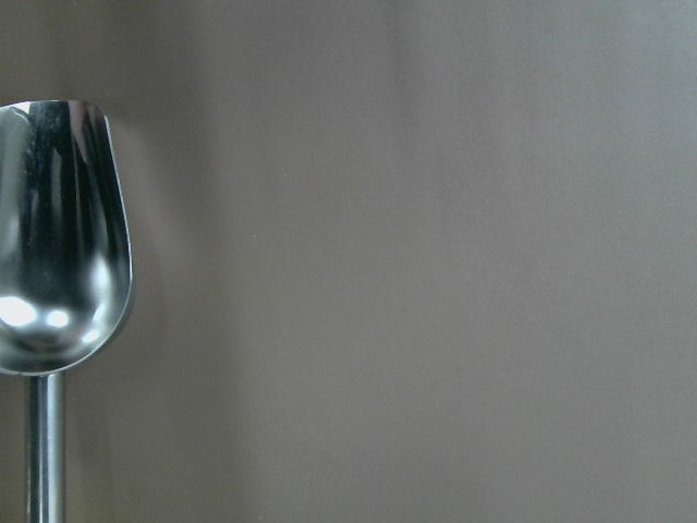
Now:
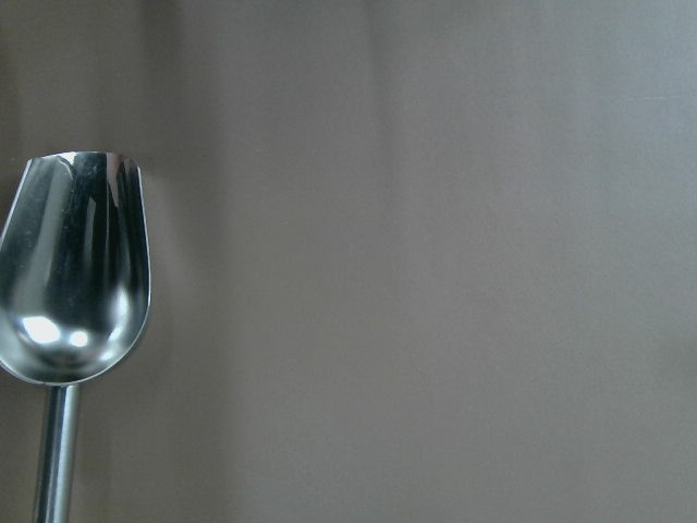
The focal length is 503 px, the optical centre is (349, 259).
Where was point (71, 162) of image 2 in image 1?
[29, 114]
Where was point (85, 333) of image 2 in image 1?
[64, 312]
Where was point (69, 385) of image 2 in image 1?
[49, 374]
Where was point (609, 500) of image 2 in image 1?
[659, 465]
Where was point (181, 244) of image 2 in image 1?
[166, 204]
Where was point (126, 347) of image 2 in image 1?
[112, 325]
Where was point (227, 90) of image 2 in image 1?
[205, 16]
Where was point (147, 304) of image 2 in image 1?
[129, 275]
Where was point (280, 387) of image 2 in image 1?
[290, 359]
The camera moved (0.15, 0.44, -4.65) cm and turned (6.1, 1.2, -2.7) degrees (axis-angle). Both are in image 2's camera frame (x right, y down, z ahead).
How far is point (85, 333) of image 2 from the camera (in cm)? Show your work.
Match in image 1: (64, 312)
Lens distortion: small
Without the rotation = (64, 312) rotated by (-6.1, -1.2, 2.7) degrees = (42, 354)
Disparity in x = 42 - 85 = -43 px
Pixels from centre = 42 - 349 = -307 px
Depth = (focal length · move right - pixels from centre · move ahead) / disparity = (503 · 0.15 - (-307) · (-4.65)) / (-43) = (75.45 - 1427.55) / (-43) = -1352.1 / (-43) = 31.4 cm
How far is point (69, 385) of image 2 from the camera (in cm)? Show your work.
Match in image 1: (49, 374)
Lens distortion: small
Without the rotation = (49, 374) rotated by (-6.1, -1.2, 2.7) degrees = (19, 419)
Disparity in x = 19 - 69 = -50 px
Pixels from centre = 19 - 349 = -330 px
Depth = (focal length · move right - pixels from centre · move ahead) / disparity = (503 · 0.15 - (-330) · (-4.65)) / (-50) = (75.45 - 1534.5) / (-50) = -1459.05 / (-50) = 29.2 cm
